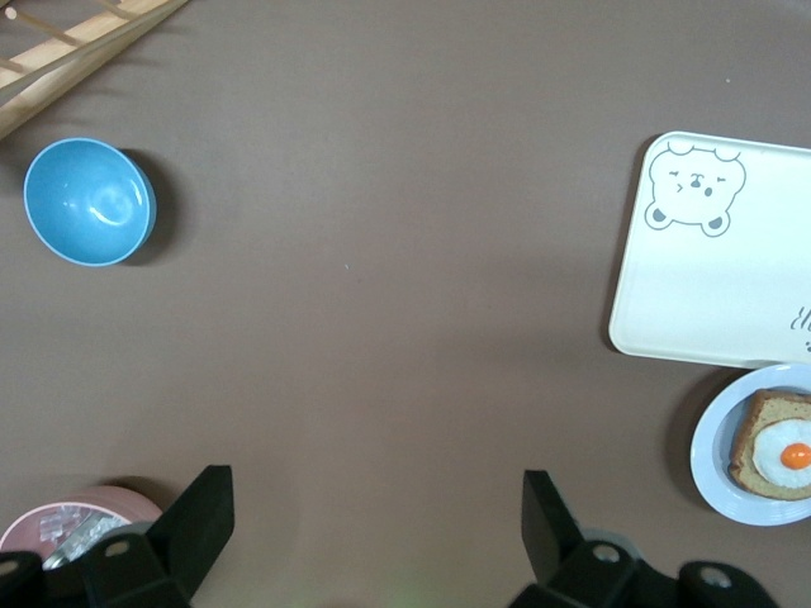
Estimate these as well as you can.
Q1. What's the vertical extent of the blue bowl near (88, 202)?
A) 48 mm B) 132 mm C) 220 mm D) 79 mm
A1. A

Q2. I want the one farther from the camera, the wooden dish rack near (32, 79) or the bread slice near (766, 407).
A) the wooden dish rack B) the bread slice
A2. B

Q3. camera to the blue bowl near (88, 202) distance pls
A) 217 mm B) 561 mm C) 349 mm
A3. B

